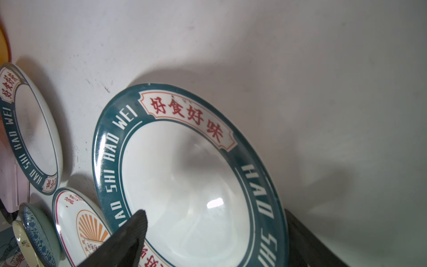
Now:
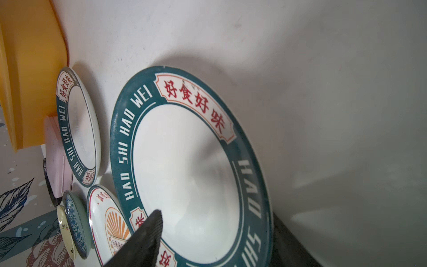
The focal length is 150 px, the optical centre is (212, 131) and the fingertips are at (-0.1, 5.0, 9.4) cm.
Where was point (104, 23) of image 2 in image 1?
[53, 17]
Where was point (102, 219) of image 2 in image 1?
[73, 223]
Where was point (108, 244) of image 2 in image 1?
[82, 247]
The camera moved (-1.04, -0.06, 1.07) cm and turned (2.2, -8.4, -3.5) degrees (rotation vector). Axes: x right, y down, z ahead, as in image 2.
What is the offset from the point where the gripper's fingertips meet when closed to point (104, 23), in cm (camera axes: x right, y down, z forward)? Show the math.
Match in image 1: (53, 17)
Lens distortion: small
Without the rotation = (53, 17) rotated by (-2.2, 8.4, 3.5) degrees = (103, 31)
Shift in y = 31 - 23 = 8 px, too small to triangulate
Depth by eye ≈ 17.1 cm
Right of the camera ≈ -12.4 cm
Down from the camera ≈ -11.5 cm
Offset = (right, down, depth) - fingertips = (-12.4, -11.5, 17.1) - (-0.1, 5.0, 9.4) = (-12.3, -16.5, 7.7) cm
Would the fingertips close on that exact spot? no
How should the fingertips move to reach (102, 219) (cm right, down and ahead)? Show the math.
Match in image 1: (73, 223)
Lens distortion: small
Without the rotation = (73, 223) rotated by (-2.2, 8.4, 3.5) degrees = (102, 213)
Shift in y = 213 - 219 = -6 px, too small to triangulate
Depth by eye ≈ 25.4 cm
Right of the camera ≈ -18.7 cm
Down from the camera ≈ 14.1 cm
Offset = (right, down, depth) - fingertips = (-18.7, 14.1, 25.4) - (-0.1, 5.0, 9.4) = (-18.6, 9.1, 16.0) cm
Would the fingertips close on that exact spot? no
